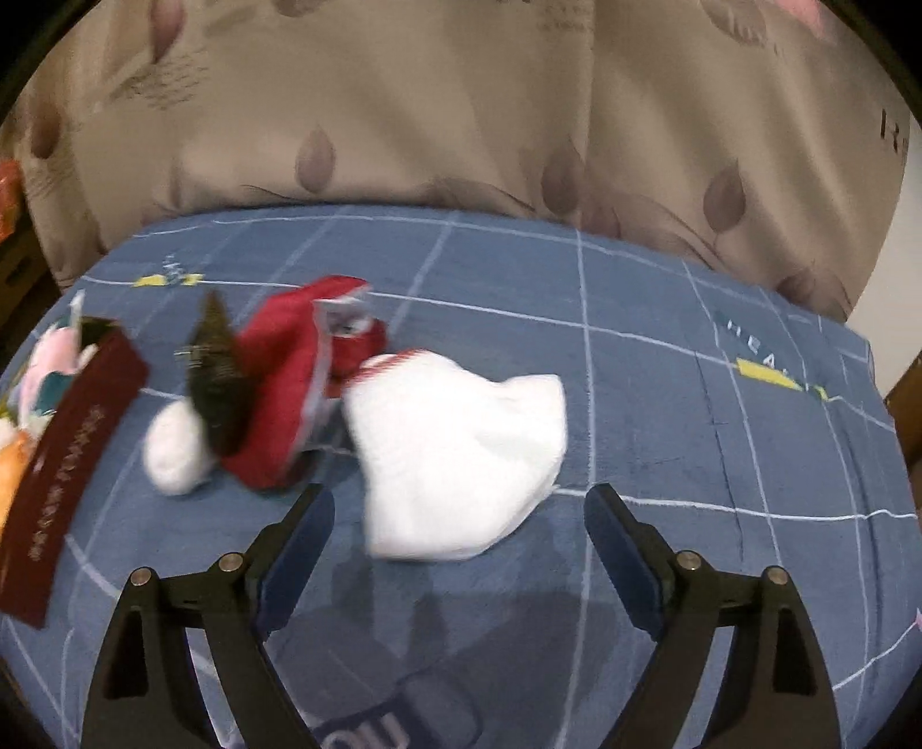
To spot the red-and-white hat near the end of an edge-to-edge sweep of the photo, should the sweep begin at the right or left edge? right
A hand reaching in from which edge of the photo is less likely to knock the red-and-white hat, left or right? right
